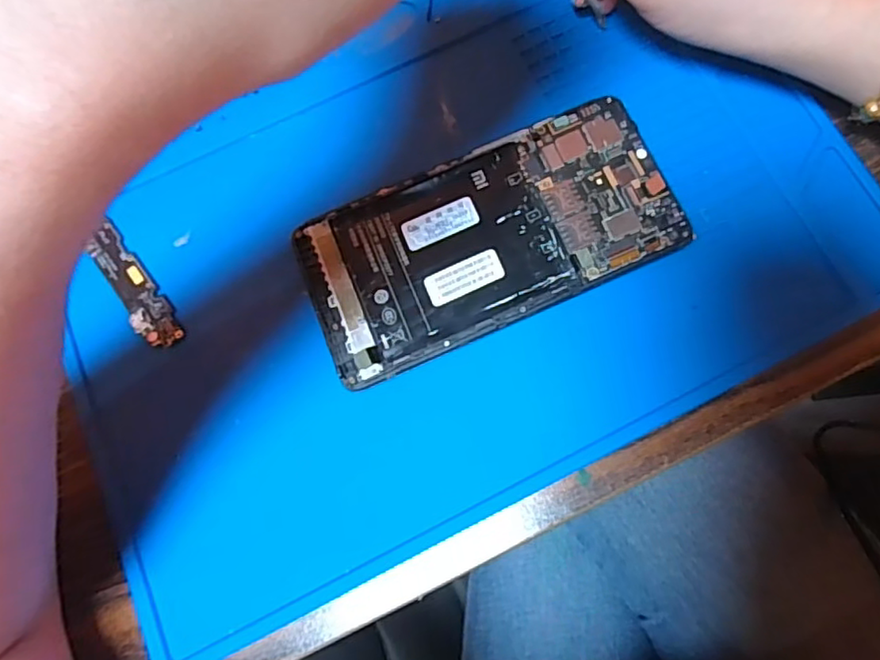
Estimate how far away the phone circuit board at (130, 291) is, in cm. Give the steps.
Edge pixels: (96, 232), (172, 346)
Real span across the view: about 5.6 cm
Apparent span = sqrt((172 - 96)^2 + (346 - 232)^2) = 137 px
Focal length: about 620 px
Depth = focal length * real span / apparent span = 620 * 5.6 / 137 = 25.3 cm
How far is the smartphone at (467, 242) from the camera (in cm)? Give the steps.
Edge pixels: (317, 315), (657, 165)
Real span across the view: about 15.0 cm
Apparent span = sqrt((657 - 317)^2 + (315 - 165)^2) = 372 px
Depth = focal length * real span / apparent span = 620 * 15.0 / 372 = 25.0 cm
